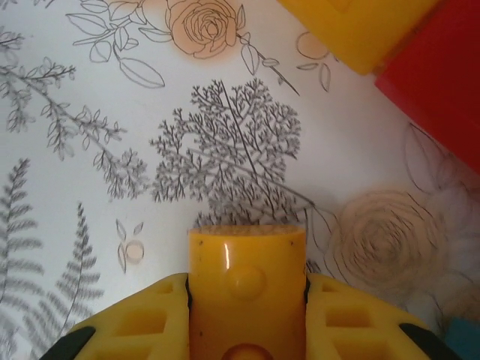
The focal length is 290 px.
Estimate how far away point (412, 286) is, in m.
0.10
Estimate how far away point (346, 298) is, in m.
0.07
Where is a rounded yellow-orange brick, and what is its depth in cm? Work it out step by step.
Pixel: (247, 277)
Endpoints: (191, 292), (303, 292)
Apparent span = 303 - 191 = 112 px
Physical span ≈ 3.0 cm
Depth = focal length × physical span / apparent span = 290 × 3.0 / 112 = 7.8 cm
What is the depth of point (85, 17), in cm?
11.6
